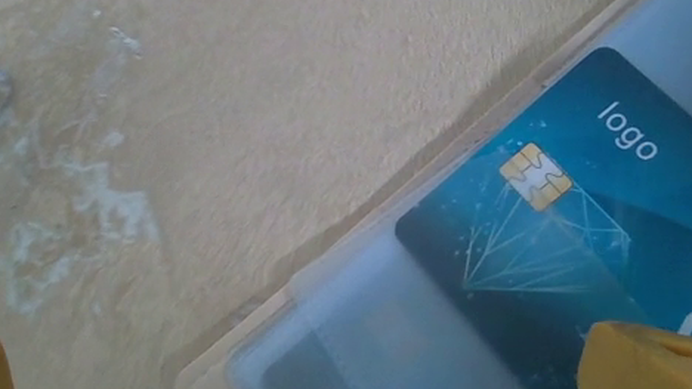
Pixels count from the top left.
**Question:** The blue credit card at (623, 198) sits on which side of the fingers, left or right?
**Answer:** right

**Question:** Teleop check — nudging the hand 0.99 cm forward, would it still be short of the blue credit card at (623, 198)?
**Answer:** yep

